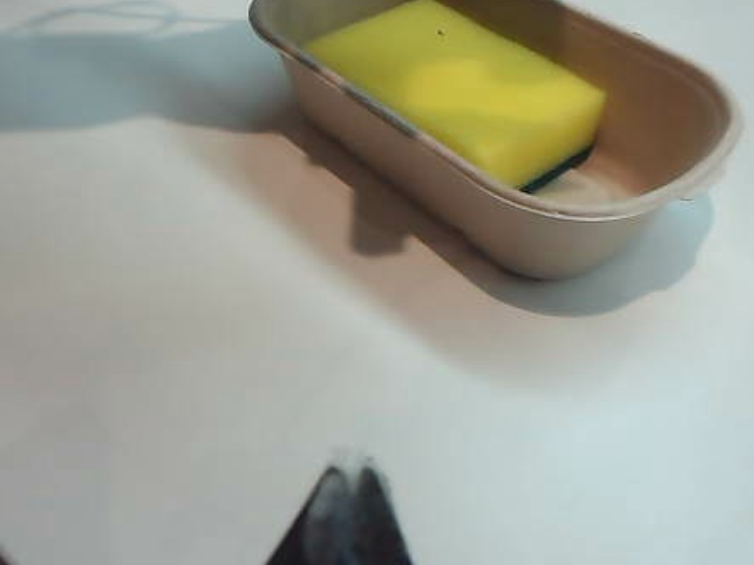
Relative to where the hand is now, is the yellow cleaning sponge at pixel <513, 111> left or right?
Right, I think.
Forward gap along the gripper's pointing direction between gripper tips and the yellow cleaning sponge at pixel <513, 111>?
Roughly 20.0cm.
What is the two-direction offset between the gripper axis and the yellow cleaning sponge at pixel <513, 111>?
Go 4.0cm right and 4.8cm down.
